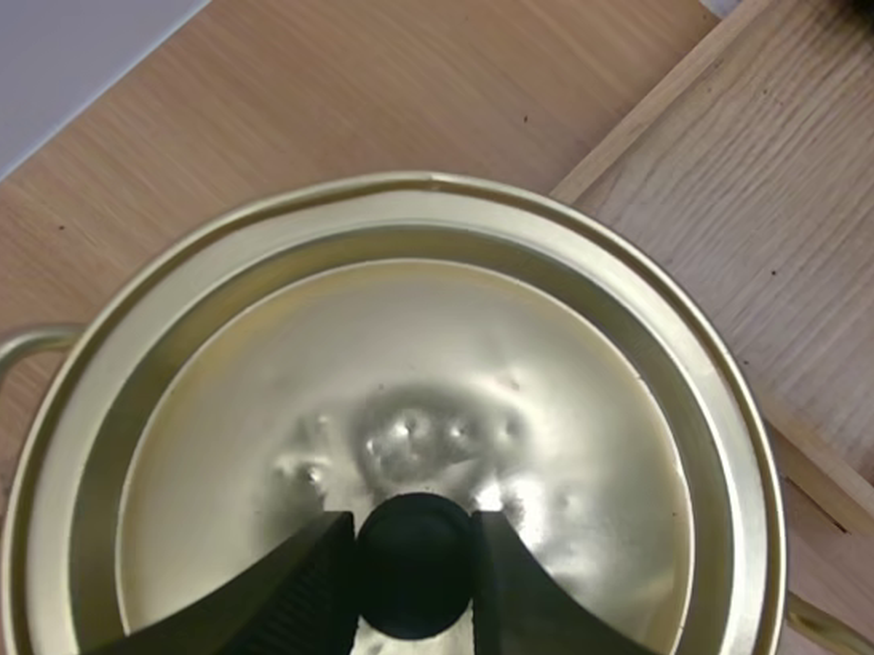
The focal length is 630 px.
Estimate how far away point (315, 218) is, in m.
0.139
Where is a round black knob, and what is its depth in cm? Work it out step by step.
Pixel: (414, 564)
Edge pixels: (416, 492), (416, 639)
Span in pixels = 639 - 492 = 147 px
Actual span ≈ 2.9 cm
Depth = focal length × actual span / span in pixels = 630 × 2.9 / 147 = 12.4 cm
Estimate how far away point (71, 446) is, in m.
0.130
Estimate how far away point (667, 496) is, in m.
0.149
